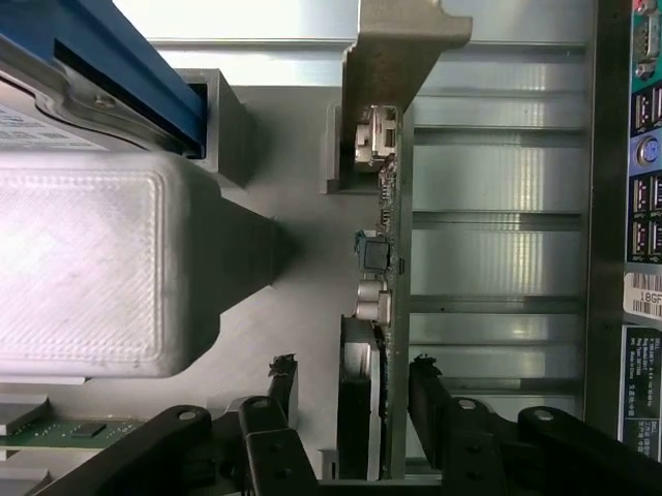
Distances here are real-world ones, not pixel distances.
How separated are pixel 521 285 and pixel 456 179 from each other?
59mm

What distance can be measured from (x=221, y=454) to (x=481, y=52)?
0.644ft

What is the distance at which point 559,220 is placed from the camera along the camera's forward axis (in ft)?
0.626

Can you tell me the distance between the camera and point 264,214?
0.621 ft

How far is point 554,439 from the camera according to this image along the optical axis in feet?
0.289

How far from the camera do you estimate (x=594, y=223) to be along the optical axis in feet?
0.578

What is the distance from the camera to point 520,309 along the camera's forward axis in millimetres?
193

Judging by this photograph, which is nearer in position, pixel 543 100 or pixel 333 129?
pixel 333 129

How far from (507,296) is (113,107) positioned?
0.176 metres

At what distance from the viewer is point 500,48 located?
0.189 m

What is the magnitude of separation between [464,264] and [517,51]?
0.103 metres

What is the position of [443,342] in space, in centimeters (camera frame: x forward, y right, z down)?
(19.5, 5.4, 4.3)

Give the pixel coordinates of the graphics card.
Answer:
(392, 238)

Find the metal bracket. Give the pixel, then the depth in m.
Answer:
[403,47], 0.072 m

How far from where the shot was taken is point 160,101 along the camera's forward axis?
117 millimetres

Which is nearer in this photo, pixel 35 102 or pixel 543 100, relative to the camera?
pixel 35 102

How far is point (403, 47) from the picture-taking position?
7.2cm

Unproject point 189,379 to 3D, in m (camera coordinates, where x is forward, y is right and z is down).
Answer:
(0.191, -0.066, 0.060)

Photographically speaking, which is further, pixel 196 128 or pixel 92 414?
pixel 92 414
